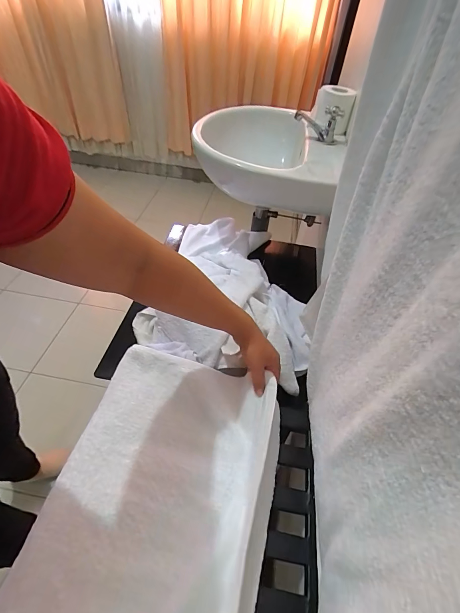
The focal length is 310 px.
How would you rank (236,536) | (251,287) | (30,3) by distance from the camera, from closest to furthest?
(236,536) < (251,287) < (30,3)

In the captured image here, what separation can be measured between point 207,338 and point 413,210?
0.44 meters

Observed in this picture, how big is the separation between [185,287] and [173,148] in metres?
2.11

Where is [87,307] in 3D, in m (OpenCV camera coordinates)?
(-0.706, 0.005, 1.553)

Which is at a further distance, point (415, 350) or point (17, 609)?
point (17, 609)

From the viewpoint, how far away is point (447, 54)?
0.854ft

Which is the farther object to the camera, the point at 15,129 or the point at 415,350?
the point at 415,350

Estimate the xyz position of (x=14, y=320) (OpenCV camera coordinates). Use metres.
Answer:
(-1.018, 0.067, 1.482)

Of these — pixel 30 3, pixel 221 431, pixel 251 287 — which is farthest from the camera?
pixel 30 3

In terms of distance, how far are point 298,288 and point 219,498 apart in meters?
0.86

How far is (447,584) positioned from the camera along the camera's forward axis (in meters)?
0.17

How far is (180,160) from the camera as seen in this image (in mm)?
2256

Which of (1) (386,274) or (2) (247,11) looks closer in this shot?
(1) (386,274)

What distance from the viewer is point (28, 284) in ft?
4.88

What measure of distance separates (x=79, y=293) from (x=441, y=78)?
1.58m

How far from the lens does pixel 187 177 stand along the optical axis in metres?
2.35

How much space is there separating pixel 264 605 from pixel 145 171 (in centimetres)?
257.3

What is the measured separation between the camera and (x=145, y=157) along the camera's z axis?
2332 mm

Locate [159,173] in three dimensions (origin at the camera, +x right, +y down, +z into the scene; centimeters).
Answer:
(-54.0, -102.0, 239.9)

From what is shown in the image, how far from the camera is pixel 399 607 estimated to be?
8.20 inches

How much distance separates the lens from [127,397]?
553mm

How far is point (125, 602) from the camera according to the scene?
0.39 m

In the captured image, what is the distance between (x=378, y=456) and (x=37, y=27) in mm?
2749
